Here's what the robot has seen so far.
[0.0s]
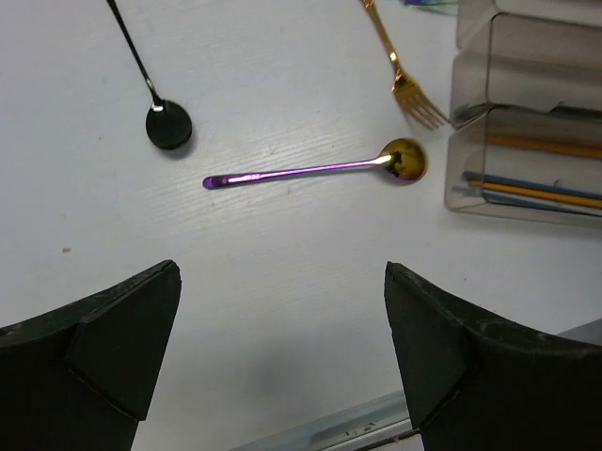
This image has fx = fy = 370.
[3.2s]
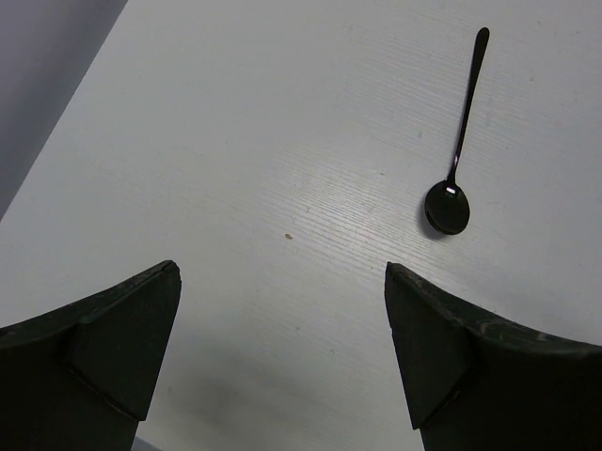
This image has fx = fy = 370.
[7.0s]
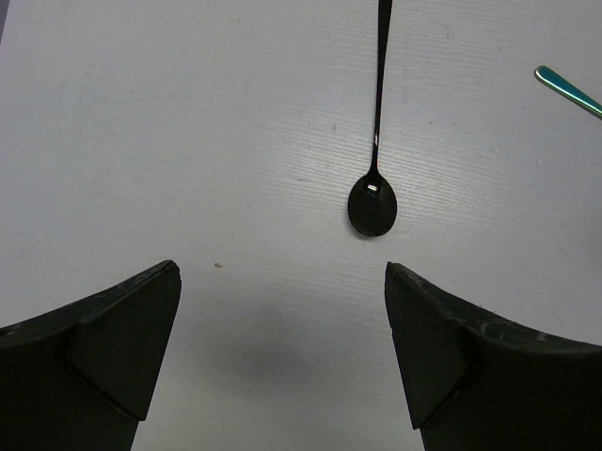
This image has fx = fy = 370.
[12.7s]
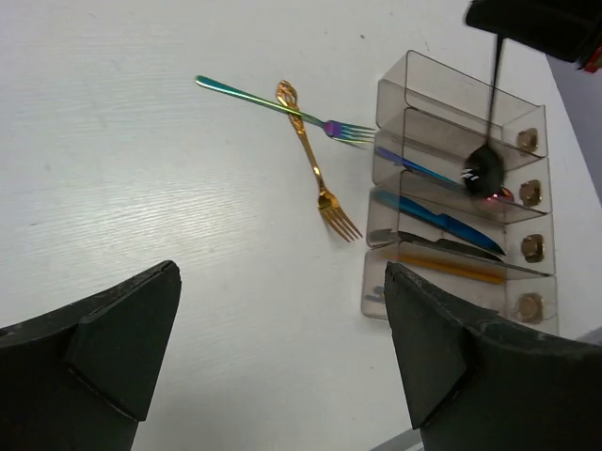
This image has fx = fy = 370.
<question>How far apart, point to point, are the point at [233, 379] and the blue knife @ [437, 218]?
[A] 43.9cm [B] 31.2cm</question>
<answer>B</answer>
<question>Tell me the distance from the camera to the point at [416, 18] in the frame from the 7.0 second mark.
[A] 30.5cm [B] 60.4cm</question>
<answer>A</answer>
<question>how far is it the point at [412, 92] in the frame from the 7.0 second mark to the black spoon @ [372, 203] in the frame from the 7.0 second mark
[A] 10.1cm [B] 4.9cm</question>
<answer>A</answer>
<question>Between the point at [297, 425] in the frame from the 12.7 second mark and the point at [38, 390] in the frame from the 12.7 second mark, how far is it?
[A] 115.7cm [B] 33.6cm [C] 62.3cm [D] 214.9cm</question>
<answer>B</answer>
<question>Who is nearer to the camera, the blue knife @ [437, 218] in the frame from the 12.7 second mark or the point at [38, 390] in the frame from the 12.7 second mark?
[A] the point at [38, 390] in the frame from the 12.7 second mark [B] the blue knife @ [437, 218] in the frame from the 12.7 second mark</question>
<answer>A</answer>
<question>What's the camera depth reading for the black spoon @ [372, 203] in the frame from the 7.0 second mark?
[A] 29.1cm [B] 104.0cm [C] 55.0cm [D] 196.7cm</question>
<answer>A</answer>
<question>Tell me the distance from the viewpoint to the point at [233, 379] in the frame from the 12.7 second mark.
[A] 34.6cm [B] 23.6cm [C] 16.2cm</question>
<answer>A</answer>
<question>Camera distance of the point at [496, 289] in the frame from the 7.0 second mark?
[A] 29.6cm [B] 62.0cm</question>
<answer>A</answer>
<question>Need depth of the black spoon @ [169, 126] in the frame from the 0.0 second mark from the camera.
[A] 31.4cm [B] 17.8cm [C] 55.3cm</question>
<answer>A</answer>
